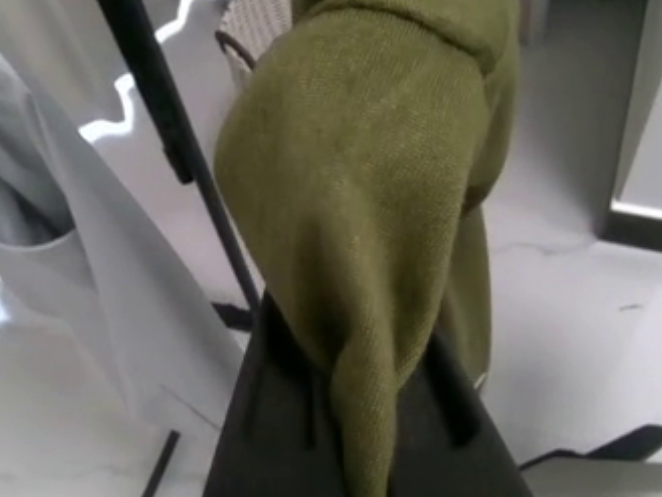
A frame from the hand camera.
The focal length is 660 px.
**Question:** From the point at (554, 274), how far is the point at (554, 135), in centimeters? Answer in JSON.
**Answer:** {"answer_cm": 36.5}

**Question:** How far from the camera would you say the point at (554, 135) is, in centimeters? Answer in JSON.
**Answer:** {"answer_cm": 147.2}

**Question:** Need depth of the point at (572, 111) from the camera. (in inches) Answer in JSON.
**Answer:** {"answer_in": 59.5}

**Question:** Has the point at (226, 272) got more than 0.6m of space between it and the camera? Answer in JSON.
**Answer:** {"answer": true}

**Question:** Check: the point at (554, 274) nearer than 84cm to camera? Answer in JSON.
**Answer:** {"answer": false}

